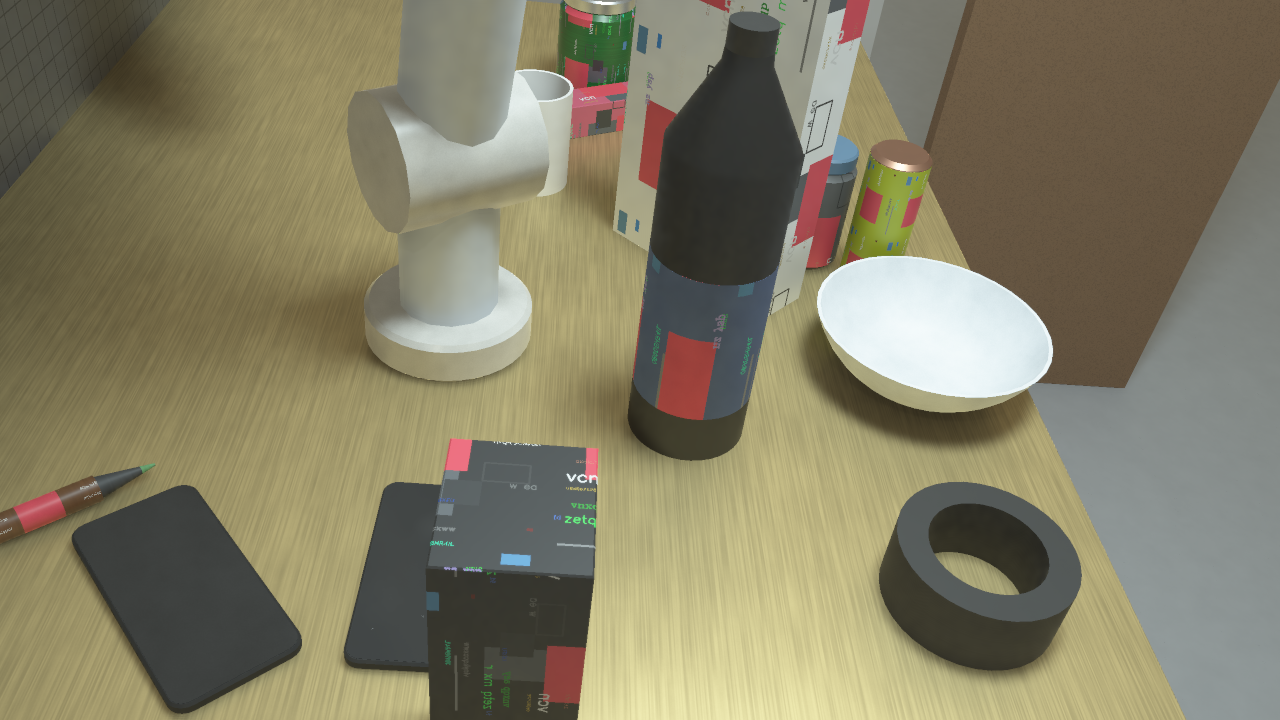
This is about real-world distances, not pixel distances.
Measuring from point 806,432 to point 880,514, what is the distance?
0.09m

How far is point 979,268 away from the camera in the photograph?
7.172 ft

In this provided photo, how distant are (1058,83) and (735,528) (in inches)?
59.67

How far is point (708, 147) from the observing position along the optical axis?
0.64 meters

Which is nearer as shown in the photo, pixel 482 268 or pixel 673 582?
pixel 673 582

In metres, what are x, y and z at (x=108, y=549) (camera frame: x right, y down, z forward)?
(-0.324, 0.115, 0.656)

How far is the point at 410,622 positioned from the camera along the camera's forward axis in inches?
25.10

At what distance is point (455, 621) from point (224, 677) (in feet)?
0.75

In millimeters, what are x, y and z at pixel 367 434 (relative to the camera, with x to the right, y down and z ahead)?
(-195, 53, 769)

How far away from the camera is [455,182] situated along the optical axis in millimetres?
727

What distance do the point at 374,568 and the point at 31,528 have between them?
21.3 cm

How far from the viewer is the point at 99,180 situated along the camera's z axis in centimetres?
99.3

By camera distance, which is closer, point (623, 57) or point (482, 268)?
point (482, 268)

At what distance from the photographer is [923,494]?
2.333 ft

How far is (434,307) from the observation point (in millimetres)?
809

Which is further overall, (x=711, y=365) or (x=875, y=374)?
(x=875, y=374)

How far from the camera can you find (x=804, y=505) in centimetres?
76.0
